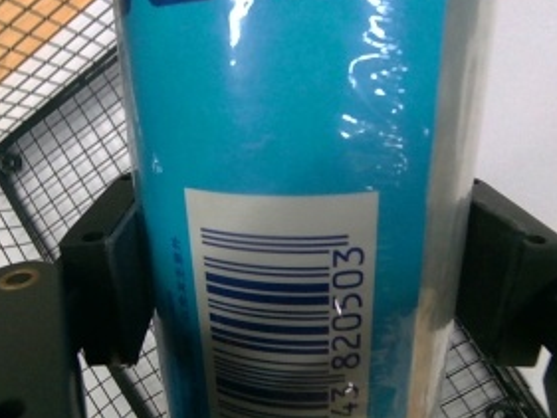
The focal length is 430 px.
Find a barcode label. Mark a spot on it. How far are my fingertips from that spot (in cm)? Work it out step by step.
Where the fingertips would meet: at (306, 215), depth ≈ 11.2 cm
Barcode label: at (282, 298), depth ≈ 6.9 cm
Forward = object depth - fingertip depth = 6.9 - 11.2 = -4.3 cm
Right of the fingertips ≈ -0.8 cm
Down from the fingertips ≈ 1.2 cm
Straight-line distance = sqrt(forward^2 + right^2 + down^2) = sqrt((-4.3)^2 + (-0.8)^2 + 1.2^2) = 4.5 cm
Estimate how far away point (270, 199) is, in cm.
6.5
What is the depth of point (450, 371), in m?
0.246
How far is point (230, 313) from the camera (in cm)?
7.2
